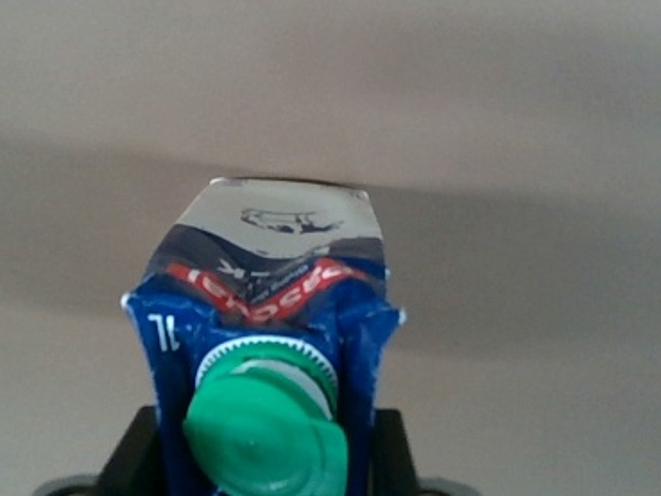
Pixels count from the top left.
Query: How far across, left or right, is the green cap located at (262, 434) from the jaws? Roughly is fine.
Result: 1 millimeter to the left, approximately.
